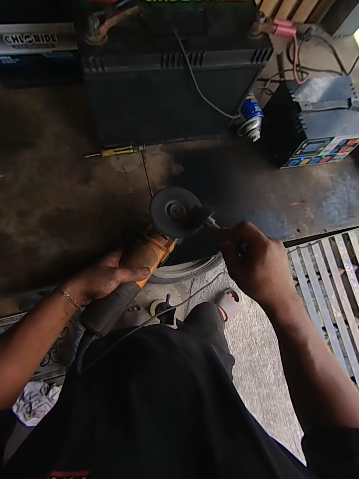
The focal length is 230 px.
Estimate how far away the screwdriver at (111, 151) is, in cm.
49.9
